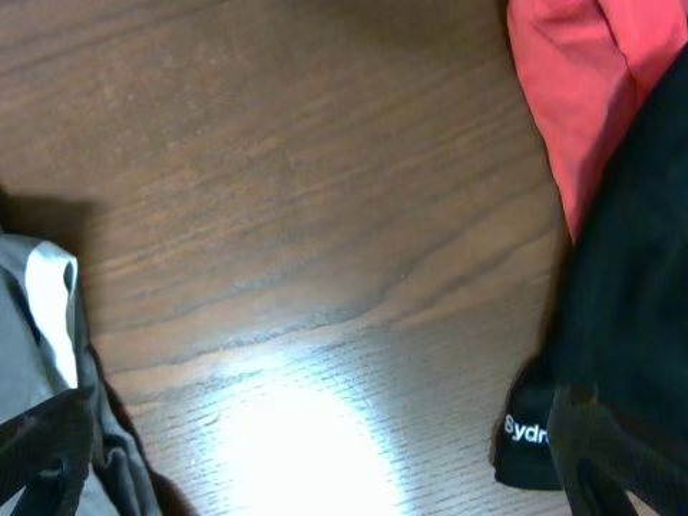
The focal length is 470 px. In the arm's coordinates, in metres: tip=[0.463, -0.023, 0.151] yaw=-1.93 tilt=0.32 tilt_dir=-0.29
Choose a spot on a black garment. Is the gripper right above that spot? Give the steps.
Black garment: pixel (654, 324)
Going straight down, the gripper lands at: (325, 289)
Error right in the image ~ 0.170 m
Error up in the image ~ -0.016 m
Image right, in the arm's axes = (cos(yaw), sin(yaw)) = (cos(-1.93), sin(-1.93)) = (-0.352, -0.936)
Image up, in the arm's axes = (-sin(yaw), cos(yaw)) = (0.936, -0.352)
Move = error right * image right + error up * image up = 0.170 * (-0.352, -0.936) + (-0.016) * (0.936, -0.352) = (-0.075, -0.153) m
Goal = tip + move = (0.463, -0.023) + (-0.075, -0.153) = (0.388, -0.176) m
Length of the move = sqrt((-0.075)**2 + (-0.153)**2) = 0.170 m
Lined up (within 0.02 m)? 0.170 >= 0.02, so no
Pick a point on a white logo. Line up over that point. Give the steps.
White logo: pixel (532, 432)
Going straight down, the gripper lands at: (325, 289)
Error right in the image ~ 0.114 m
Error up in the image ~ -0.078 m
Image right, in the arm's axes = (cos(yaw), sin(yaw)) = (cos(-1.93), sin(-1.93)) = (-0.352, -0.936)
Image up, in the arm's axes = (-sin(yaw), cos(yaw)) = (0.936, -0.352)
Move = error right * image right + error up * image up = 0.114 * (-0.352, -0.936) + (-0.078) * (0.936, -0.352) = (-0.113, -0.079) m
Goal = tip + move = (0.463, -0.023) + (-0.113, -0.079) = (0.350, -0.102) m
Length of the move = sqrt((-0.113)**2 + (-0.079)**2) = 0.138 m
Already lined up (within 0.02 m)? 0.138 >= 0.02, so no
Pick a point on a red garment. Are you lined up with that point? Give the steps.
Red garment: pixel (596, 48)
Going straight down, the gripper lands at: (325, 289)
Error right in the image ~ 0.133 m
Error up in the image ~ 0.123 m
Image right, in the arm's axes = (cos(yaw), sin(yaw)) = (cos(-1.93), sin(-1.93)) = (-0.352, -0.936)
Image up, in the arm's axes = (-sin(yaw), cos(yaw)) = (0.936, -0.352)
Move = error right * image right + error up * image up = 0.133 * (-0.352, -0.936) + 0.123 * (0.936, -0.352) = (0.068, -0.168) m
Goal = tip + move = (0.463, -0.023) + (0.068, -0.168) = (0.531, -0.191) m
Length of the move = sqrt(0.068**2 + (-0.168)**2) = 0.181 m
Lined up (within 0.02 m)? 0.181 >= 0.02, so no
